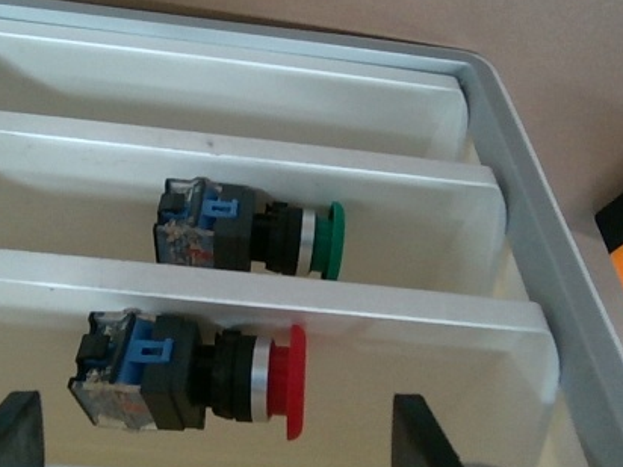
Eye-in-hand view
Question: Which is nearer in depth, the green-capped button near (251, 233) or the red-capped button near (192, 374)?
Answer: The red-capped button.

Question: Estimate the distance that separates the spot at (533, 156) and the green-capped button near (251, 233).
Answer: Approximately 12.2 cm.

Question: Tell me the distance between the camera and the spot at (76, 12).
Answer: Approximately 26.3 cm.

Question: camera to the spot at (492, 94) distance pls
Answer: Approximately 28.1 cm.

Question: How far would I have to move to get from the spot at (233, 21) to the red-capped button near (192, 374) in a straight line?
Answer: Approximately 17.3 cm.

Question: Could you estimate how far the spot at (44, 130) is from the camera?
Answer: Approximately 22.2 cm.

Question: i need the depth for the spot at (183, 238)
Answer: Approximately 23.8 cm.

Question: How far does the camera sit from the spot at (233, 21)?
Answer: Approximately 28.0 cm.

